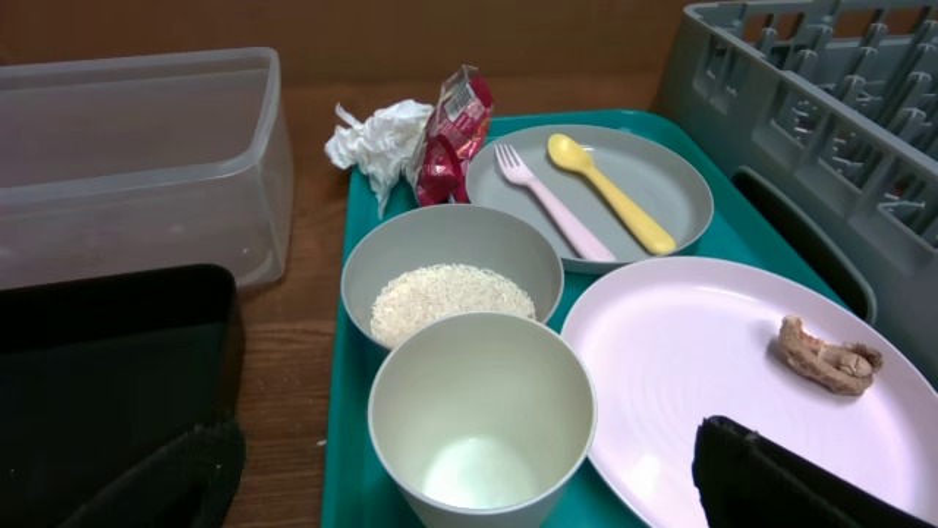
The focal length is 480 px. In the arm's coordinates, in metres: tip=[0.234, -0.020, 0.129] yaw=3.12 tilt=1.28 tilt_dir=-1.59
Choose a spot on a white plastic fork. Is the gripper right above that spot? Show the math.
White plastic fork: pixel (594, 251)
Where the gripper would land: below the picture
Offset right in the picture ≈ 0.087 m
Offset up in the picture ≈ 0.204 m
Picture right, in the arm's axes = (cos(yaw), sin(yaw)) = (cos(3.12), sin(3.12)) = (-1.000, 0.022)
Picture up, in the arm's axes = (-sin(yaw), cos(yaw)) = (-0.022, -1.000)
Move = offset right × picture right + offset up × picture up = 0.087 × (-1.000, 0.022) + 0.204 × (-0.022, -1.000) = (-0.091, -0.202) m
New position = tip + move = (0.234, -0.020) + (-0.091, -0.202) = (0.143, -0.222) m
Distance to move = √((-0.091)² + (-0.202)²) = 0.222 m
Lined up (within 0.02 m)? 0.222 ≥ 0.02, so no
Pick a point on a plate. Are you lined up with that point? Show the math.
Plate: pixel (671, 323)
Where the gripper would land: below the picture
Offset right in the picture ≈ 0.123 m
Offset up in the picture ≈ 0.142 m
Picture right, in the arm's axes = (cos(yaw), sin(yaw)) = (cos(3.12), sin(3.12)) = (-1.000, 0.022)
Picture up, in the arm's axes = (-sin(yaw), cos(yaw)) = (-0.022, -1.000)
Move = offset right × picture right + offset up × picture up = 0.123 × (-1.000, 0.022) + 0.142 × (-0.022, -1.000) = (-0.126, -0.139) m
New position = tip + move = (0.234, -0.020) + (-0.126, -0.139) = (0.108, -0.159) m
Distance to move = √((-0.126)² + (-0.139)²) = 0.188 m
Lined up (within 0.02 m)? 0.188 ≥ 0.02, so no
